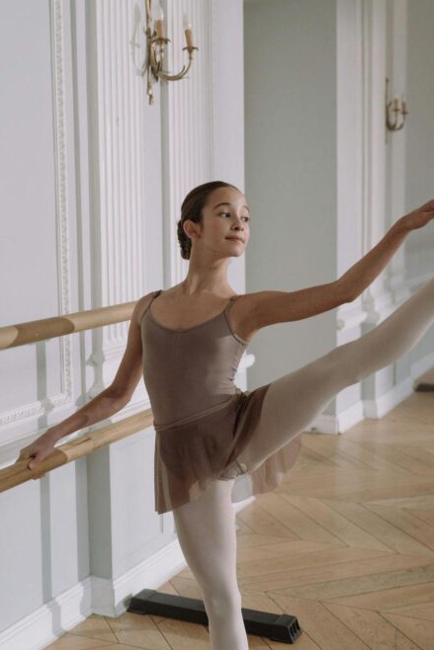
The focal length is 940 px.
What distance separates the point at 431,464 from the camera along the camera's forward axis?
4.94m

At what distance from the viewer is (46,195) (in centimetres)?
289

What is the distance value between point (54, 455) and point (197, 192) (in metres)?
0.89

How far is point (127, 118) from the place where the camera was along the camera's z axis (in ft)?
10.5

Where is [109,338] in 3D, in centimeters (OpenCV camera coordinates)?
(-36, 4, 319)

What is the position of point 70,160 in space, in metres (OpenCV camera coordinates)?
(-0.46, -0.52, 2.98)

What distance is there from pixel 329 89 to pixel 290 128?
0.33 m

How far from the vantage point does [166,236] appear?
356cm

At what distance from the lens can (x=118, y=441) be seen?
3.19 m

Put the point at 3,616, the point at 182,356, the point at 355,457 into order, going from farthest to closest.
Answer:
the point at 355,457
the point at 3,616
the point at 182,356

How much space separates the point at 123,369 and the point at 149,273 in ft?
3.62

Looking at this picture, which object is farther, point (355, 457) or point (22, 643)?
point (355, 457)

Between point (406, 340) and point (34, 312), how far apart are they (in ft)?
4.34

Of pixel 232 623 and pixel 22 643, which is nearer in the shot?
pixel 232 623

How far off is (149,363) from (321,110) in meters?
3.49

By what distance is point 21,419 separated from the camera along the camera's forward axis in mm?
2795

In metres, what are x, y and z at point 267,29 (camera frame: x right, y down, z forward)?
(0.29, -1.72, 5.42)

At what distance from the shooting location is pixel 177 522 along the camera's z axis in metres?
2.22

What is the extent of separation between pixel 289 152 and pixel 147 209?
2.24 meters

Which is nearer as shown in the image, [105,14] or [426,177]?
[105,14]

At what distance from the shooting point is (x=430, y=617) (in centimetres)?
314

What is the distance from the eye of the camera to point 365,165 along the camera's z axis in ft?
19.0

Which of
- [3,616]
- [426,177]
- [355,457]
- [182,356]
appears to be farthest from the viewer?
[426,177]
